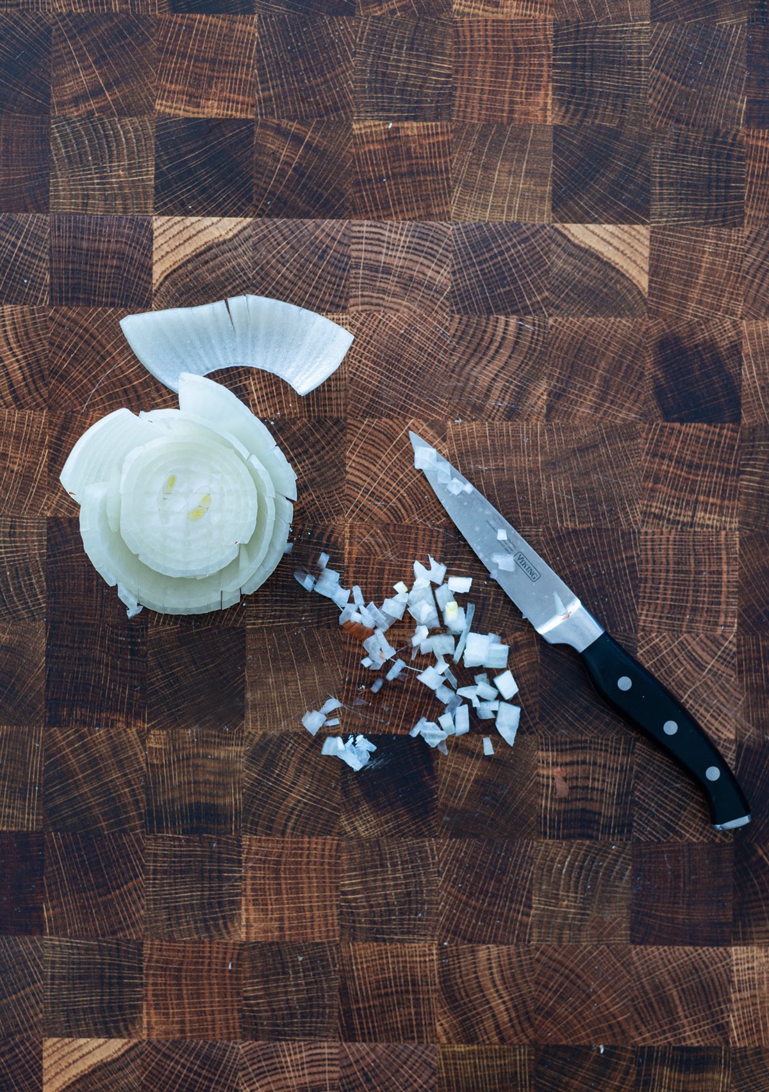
| the paring knife @ (586, 639) depth from viewpoint | 44.1 centimetres |
